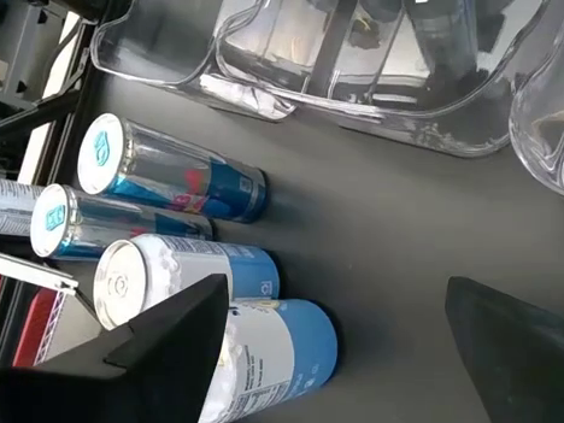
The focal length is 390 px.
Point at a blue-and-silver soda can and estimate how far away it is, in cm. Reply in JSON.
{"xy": [151, 265], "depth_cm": 23.0}
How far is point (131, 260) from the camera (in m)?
0.234
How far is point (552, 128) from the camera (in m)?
0.220
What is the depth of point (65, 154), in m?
0.544
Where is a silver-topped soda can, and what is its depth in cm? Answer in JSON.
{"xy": [140, 166], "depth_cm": 24.3}
